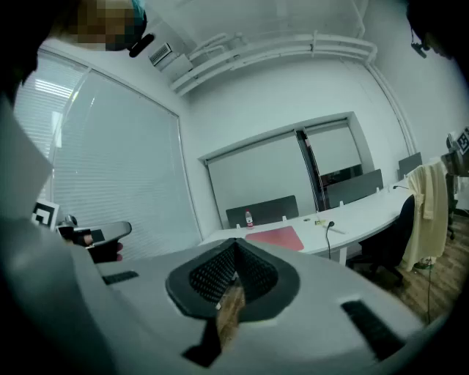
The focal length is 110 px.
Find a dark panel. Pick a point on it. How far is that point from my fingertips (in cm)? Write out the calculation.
Where the fingertips would meet: pixel (228, 235), depth ≈ 10.7 cm
Dark panel: pixel (264, 209), depth ≈ 120.1 cm
Forward = object depth − fingertip depth = 120.1 − 10.7 = 109.4 cm
Right of the fingertips ≈ 33.7 cm
Down from the fingertips ≈ 23.7 cm
Total distance = √(forward² + right² + down²) = √(109.4² + 33.7² + 23.7²) = 116.9 cm
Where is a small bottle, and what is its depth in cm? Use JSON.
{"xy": [248, 216], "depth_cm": 117.0}
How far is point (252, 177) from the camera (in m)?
1.44
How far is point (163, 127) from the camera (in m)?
1.07
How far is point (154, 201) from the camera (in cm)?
82.4
